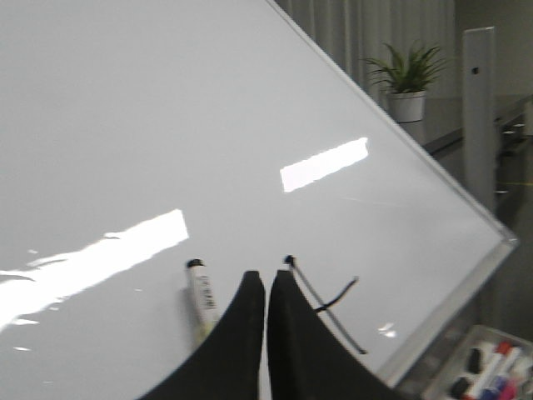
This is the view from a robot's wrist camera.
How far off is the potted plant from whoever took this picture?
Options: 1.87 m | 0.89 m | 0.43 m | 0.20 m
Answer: 1.87 m
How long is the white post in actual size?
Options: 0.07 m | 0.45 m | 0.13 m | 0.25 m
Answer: 0.25 m
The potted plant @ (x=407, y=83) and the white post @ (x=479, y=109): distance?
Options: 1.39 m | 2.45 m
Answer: 1.39 m
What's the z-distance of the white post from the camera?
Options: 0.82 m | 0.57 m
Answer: 0.57 m
